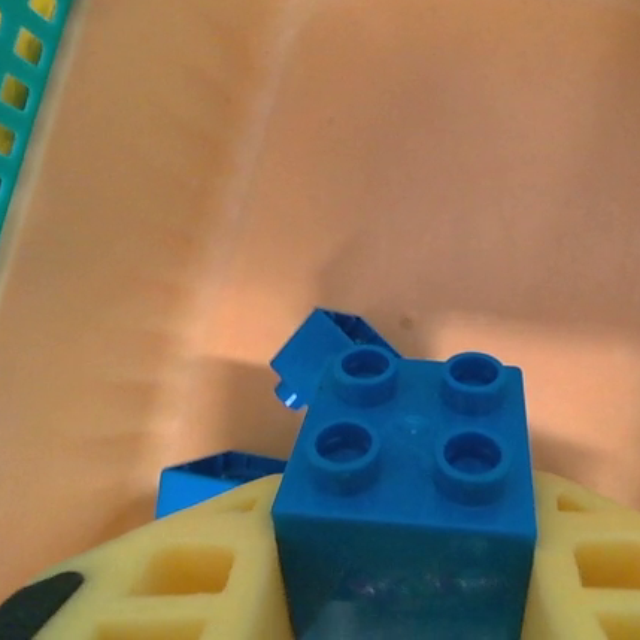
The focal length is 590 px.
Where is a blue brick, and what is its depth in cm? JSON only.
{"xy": [403, 509], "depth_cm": 6.7}
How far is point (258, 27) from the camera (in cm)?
18.2
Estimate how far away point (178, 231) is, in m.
0.172
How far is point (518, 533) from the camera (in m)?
0.064
